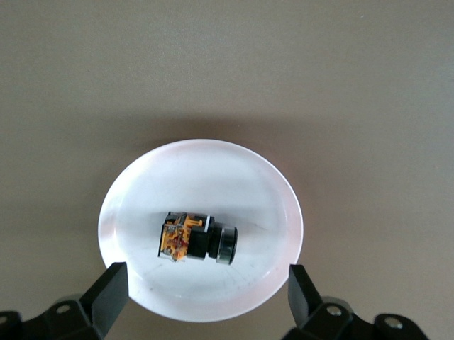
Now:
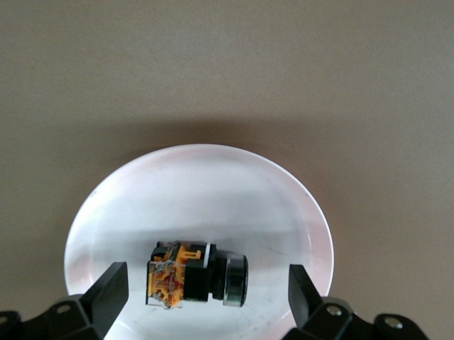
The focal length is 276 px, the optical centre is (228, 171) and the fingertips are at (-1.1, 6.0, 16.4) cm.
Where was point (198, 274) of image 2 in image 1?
[199, 237]
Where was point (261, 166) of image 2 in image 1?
[254, 160]
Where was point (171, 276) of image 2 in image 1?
[179, 237]
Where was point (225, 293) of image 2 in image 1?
[218, 254]
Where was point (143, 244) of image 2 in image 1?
[158, 212]
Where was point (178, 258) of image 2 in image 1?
[185, 224]
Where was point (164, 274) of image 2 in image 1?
[174, 234]
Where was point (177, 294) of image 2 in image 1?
[182, 251]
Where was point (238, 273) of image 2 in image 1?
[230, 239]
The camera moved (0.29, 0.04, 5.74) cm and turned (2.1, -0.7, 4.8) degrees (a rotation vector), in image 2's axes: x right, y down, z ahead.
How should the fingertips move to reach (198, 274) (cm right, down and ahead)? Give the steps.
Match in image 1: (199, 237)
Lens distortion: small
Without the rotation = (199, 237) rotated by (-2.1, 0.7, -4.8) degrees = (208, 250)
Disparity in y = 250 - 274 = -24 px
Pixels from centre = 250 - 171 = 79 px
Depth = (focal length · move down - pixels from centre · move ahead) / disparity = (276 · 0.04 - 79 · 5.74) / (-24) = (11.04 - 453.46) / (-24) = -442.42 / (-24) = 18.4 cm
Right of the camera = (x - centre x) · depth / focal length = (198 - 228) · 18.4 / 276 = -2.0 cm
Down from the camera = (y - centre y) · depth / focal length = (274 - 171) · 18.4 / 276 = 6.9 cm
From the fingertips = (right, down, depth) - fingertips = (-2.0, 6.9, 18.4) - (-1.1, 6.0, 16.4) = (-0.9, 0.9, 2.0) cm
Would closing now pinch that exact spot? no
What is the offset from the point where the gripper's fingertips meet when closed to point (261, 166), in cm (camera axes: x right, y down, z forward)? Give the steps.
Match in image 1: (254, 160)
Lens distortion: small
Without the rotation = (254, 160) rotated by (-2.1, 0.7, -4.8) degrees = (257, 168)
Disparity in x = 257 - 261 = -4 px, too small to triangulate
Estimated depth ≈ 18.3 cm
Right of the camera = (x - centre x) · depth / focal length = (261 - 228) · 18.3 / 276 = 2.2 cm
Down from the camera = (y - centre y) · depth / focal length = (166 - 171) · 18.3 / 276 = -0.3 cm
From the fingertips = (right, down, depth) - fingertips = (2.2, -0.3, 18.3) - (-1.1, 6.0, 16.4) = (3.3, -6.3, 1.9) cm
Would closing now pinch that exact spot? no
